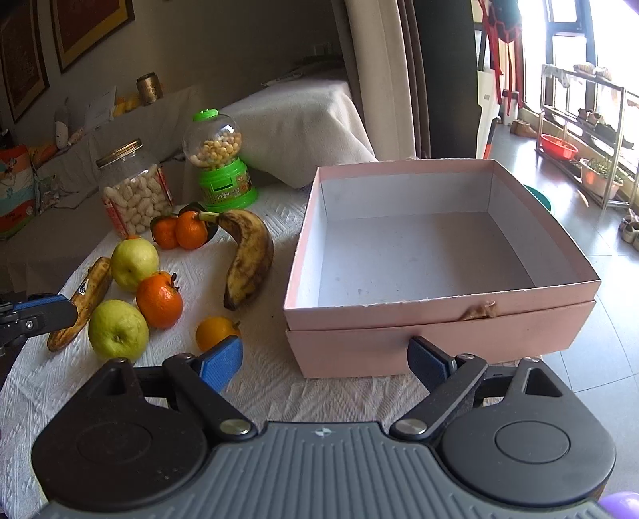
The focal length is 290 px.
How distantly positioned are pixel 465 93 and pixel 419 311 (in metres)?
0.91

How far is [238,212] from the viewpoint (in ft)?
1.04

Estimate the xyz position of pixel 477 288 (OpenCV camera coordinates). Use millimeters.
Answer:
(128, 16, 222)

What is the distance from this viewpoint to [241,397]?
18.5cm

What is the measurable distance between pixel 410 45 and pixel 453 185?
0.36m

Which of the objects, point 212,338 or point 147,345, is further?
point 147,345

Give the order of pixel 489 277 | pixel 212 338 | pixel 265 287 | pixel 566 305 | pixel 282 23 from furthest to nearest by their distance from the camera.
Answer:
pixel 282 23, pixel 265 287, pixel 489 277, pixel 212 338, pixel 566 305

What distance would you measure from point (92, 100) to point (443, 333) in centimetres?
196.5

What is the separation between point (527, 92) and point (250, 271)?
338.9cm

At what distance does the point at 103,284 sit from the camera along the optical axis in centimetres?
29.6

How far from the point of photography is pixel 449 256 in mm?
256

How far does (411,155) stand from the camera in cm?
55.1

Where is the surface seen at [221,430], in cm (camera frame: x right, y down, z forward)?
(-2.0, 3.3, 5.2)

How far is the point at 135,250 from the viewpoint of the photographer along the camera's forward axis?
27.1 cm

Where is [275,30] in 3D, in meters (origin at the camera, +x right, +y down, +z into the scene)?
(-0.184, -0.948, 0.897)

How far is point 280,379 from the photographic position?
19.3cm

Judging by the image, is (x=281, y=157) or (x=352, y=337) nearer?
(x=352, y=337)

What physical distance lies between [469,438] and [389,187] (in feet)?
0.93

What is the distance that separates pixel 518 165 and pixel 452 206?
6.197 ft

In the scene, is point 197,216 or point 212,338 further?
point 197,216

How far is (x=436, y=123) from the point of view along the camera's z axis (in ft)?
2.63

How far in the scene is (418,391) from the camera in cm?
17.0

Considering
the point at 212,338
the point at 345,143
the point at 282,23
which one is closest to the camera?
the point at 212,338
